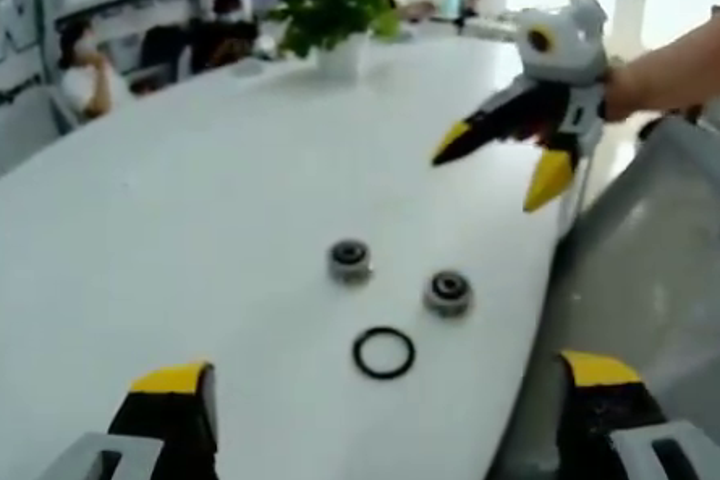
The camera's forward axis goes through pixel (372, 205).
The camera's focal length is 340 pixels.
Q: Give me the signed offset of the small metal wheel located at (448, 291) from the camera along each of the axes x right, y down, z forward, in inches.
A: [2.2, 2.8, 10.6]
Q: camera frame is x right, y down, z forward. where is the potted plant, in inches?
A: [-4.5, -18.7, 29.7]
